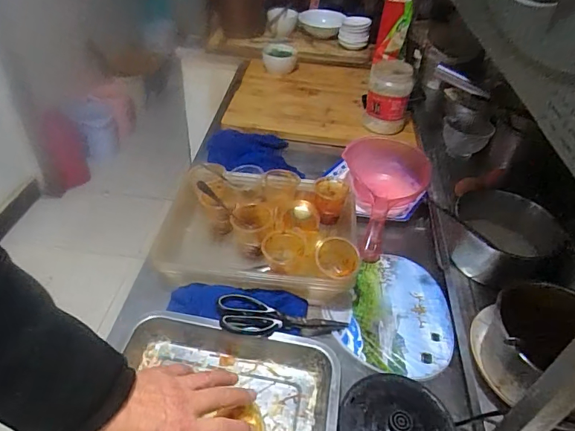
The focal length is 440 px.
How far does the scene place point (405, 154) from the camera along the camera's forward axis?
2.945 feet

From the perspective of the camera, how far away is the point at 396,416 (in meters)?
0.548

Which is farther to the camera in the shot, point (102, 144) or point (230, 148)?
point (102, 144)

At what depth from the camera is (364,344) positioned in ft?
2.132

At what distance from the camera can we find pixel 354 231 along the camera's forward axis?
0.815 metres

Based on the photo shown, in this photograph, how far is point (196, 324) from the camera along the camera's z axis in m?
0.609

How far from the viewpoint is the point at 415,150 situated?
0.882 m

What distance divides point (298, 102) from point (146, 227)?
101.1 cm

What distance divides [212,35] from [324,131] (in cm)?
62.6

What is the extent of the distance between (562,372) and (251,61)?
120.6cm

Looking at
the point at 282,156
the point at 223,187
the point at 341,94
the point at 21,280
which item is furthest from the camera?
the point at 341,94

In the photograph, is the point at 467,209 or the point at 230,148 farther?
the point at 230,148

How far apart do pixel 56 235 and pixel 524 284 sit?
68.27 inches

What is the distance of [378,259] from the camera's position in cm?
77.8

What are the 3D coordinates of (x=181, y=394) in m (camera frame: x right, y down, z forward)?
(-0.110, 0.184, 0.446)

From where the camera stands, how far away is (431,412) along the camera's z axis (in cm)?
56.3

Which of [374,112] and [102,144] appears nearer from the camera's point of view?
[374,112]

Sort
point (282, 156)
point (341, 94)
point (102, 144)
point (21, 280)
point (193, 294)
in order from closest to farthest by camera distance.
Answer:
1. point (21, 280)
2. point (193, 294)
3. point (282, 156)
4. point (341, 94)
5. point (102, 144)

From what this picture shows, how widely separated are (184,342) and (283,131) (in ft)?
2.011

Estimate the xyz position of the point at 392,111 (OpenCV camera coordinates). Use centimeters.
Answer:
(24.9, -24.9, 104.1)

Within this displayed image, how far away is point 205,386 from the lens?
0.476 metres

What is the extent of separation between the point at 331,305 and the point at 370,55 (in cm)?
96.8

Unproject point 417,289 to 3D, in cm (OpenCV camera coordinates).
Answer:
(21.7, 12.3, 73.3)
